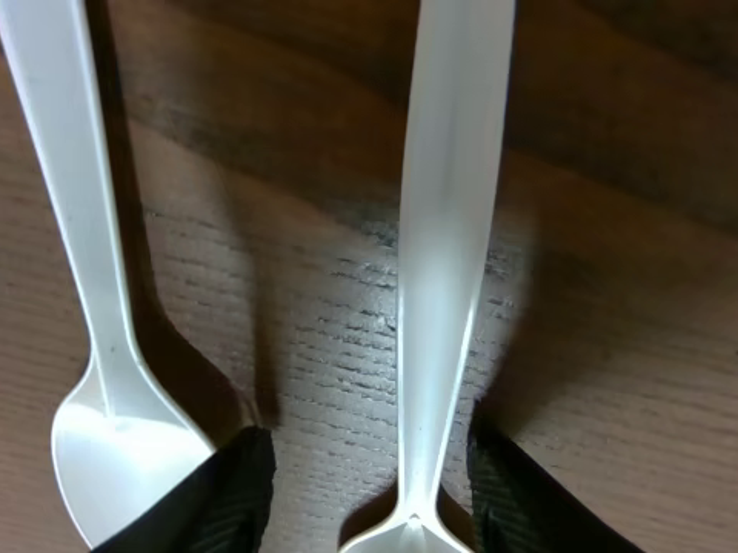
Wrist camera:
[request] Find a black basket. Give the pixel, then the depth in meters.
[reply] This photo doesn't show any black basket.
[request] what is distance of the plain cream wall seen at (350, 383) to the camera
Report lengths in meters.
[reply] I can't tell, because I don't see any plain cream wall.
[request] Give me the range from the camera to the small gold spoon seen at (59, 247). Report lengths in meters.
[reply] I don't see a small gold spoon.
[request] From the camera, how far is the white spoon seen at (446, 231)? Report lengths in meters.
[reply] 0.068 meters
